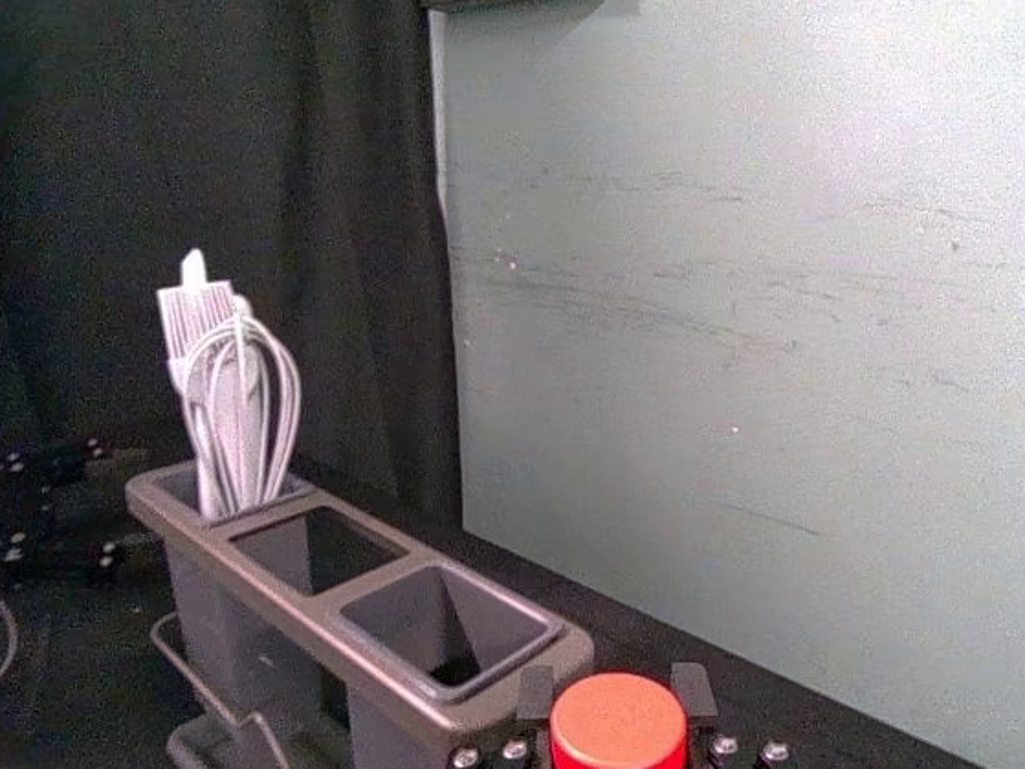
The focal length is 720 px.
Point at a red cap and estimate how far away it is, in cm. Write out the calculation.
Location: (618, 751)
Edge pixels: (551, 756), (688, 756)
Size in pixels = 688 - 551 = 137 px
True size: about 2.5 cm
Depth = focal length * true size / size in pixels = 720 * 2.5 / 137 = 13.1 cm
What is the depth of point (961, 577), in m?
0.662
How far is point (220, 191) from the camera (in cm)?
79.7
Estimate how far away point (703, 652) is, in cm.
48.5
